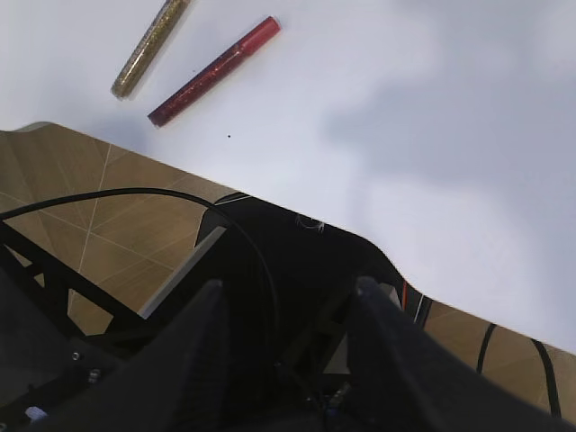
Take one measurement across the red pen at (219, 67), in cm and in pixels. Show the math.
True size ≈ 13.0 cm
Edge pixels: (153, 122), (276, 21)
Apparent size = √((276 - 153)² + (122 - 21)²) = 159 px
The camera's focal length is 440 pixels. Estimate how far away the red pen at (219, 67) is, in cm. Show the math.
Depth = focal length · true size / apparent size = 440 · 13.0 / 159 = 36.0 cm
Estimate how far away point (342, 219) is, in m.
0.330
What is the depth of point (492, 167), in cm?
29.7
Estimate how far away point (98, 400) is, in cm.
6.8
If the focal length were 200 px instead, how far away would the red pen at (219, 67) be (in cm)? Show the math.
Depth = focal length · true size / apparent size = 200 · 13.0 / 159 = 16.4 cm
